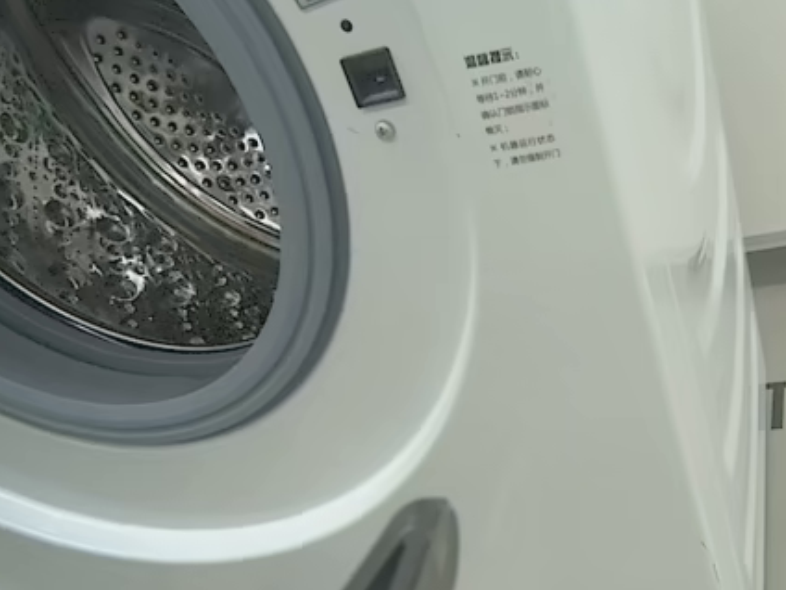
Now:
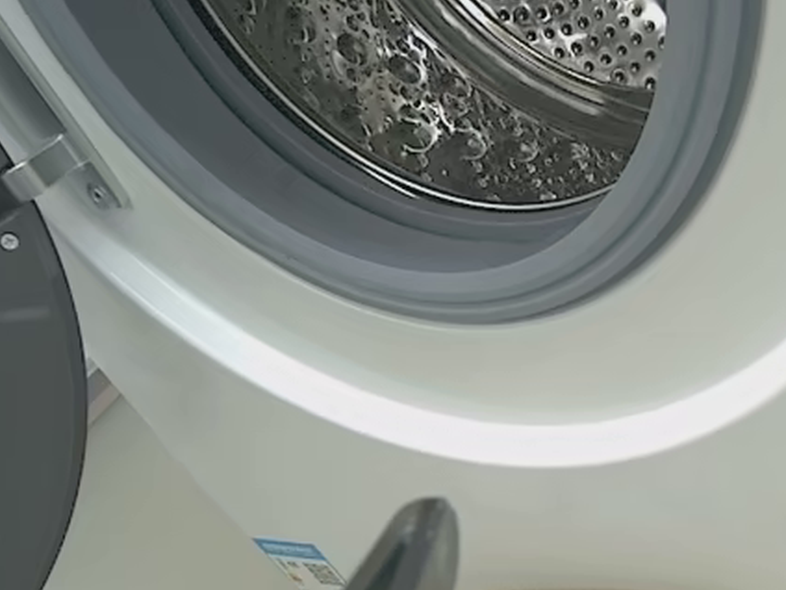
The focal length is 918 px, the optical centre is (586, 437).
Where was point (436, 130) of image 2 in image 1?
[142, 282]
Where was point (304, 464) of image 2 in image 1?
[14, 582]
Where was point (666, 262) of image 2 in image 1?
[309, 390]
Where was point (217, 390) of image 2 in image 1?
out of view
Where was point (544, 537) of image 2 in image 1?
out of view
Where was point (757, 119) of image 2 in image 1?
[356, 287]
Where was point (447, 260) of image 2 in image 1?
[137, 395]
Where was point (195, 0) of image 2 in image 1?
out of view
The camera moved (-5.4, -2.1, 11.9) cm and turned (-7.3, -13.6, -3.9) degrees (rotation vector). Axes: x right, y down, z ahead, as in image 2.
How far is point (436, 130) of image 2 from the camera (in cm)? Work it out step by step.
Match in image 1: (142, 282)
Lens distortion: small
Without the rotation = (142, 282) rotated by (7.3, 13.6, 3.9) degrees = (393, 154)
Shift in x = 393 − 436 = -43 px
Pixels from centre = 393 − 586 = -193 px
Depth = (focal length × move right − pixels from centre × move ahead) ÷ shift = (918 × (-5.4) − (-193) × 11.9) ÷ (-43) = (-4957.2 − (-2296.7)) ÷ (-43) = -2660.5 ÷ (-43) = 61.9 cm
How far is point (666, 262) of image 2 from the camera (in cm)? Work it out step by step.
Match in image 1: (309, 390)
Lens distortion: small
Without the rotation = (309, 390) rotated by (7.3, 13.6, 3.9) degrees = (540, 264)
Shift in x = 540 − 666 = -126 px
Pixels from centre = 540 − 586 = -46 px
Depth = (focal length × move right − pixels from centre × move ahead) ÷ shift = (918 × (-5.4) − (-46) × 11.9) ÷ (-126) = (-4957.2 − (-547.4)) ÷ (-126) = -4409.8 ÷ (-126) = 35.0 cm
